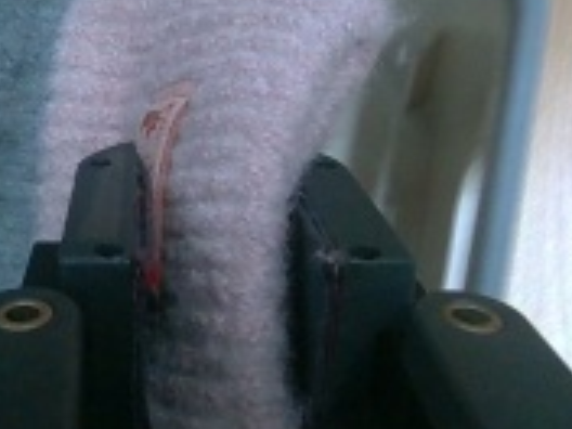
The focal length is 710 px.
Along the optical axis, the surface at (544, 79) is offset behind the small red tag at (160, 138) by 12.0cm.
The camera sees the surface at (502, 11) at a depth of 15.2cm.
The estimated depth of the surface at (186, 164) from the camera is 9.8cm.
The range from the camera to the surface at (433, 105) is 22.1cm.
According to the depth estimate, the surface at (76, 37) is 13.4cm from the camera.
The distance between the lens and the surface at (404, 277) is 8.0cm.
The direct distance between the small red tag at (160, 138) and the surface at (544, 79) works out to 15.4cm.
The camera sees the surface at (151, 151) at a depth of 10.3cm.
